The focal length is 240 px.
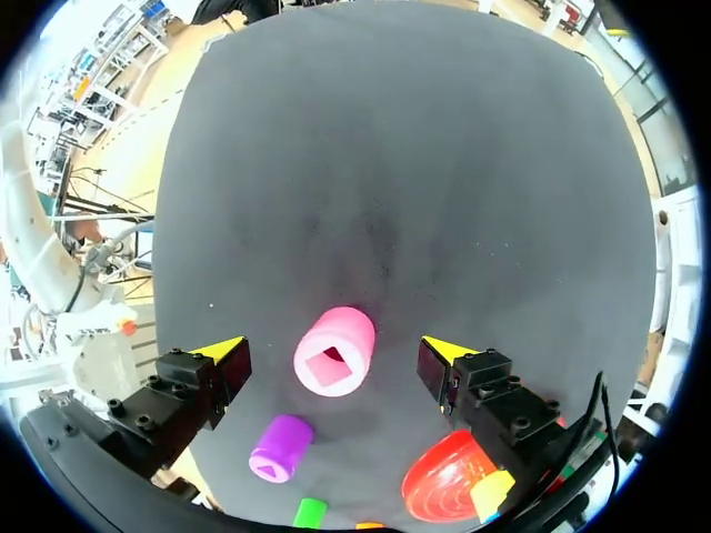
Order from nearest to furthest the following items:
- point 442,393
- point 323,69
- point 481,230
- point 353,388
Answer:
point 442,393 < point 353,388 < point 481,230 < point 323,69

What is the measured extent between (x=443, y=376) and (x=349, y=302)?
8.4 centimetres

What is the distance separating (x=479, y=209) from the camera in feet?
0.443

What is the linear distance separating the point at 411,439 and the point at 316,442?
3.02 inches

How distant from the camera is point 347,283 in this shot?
0.149m

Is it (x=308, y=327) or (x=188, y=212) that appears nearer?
(x=308, y=327)

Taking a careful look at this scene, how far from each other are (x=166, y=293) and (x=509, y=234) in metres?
0.291

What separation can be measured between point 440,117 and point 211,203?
19.3 cm

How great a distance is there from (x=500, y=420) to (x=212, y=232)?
204mm

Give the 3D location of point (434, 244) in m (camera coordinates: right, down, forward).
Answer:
(0.058, -0.009, 0.140)

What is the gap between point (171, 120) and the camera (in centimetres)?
107.6

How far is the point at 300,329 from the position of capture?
0.503 feet

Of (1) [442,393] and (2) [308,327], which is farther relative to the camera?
(2) [308,327]

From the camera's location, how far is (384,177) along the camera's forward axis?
14.7 centimetres

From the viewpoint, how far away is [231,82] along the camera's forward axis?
17.6cm

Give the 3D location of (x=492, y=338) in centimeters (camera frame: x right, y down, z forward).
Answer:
(10.3, 5.4, 13.0)

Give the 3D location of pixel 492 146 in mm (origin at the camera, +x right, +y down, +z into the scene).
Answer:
(111, -84, 132)

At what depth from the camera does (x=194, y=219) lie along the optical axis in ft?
0.566

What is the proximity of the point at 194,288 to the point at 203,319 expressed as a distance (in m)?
0.027

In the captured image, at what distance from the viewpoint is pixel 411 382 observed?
0.456 feet

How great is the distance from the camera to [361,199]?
0.488ft

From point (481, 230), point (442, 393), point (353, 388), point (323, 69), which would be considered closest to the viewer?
point (442, 393)

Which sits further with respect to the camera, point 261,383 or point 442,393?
point 261,383
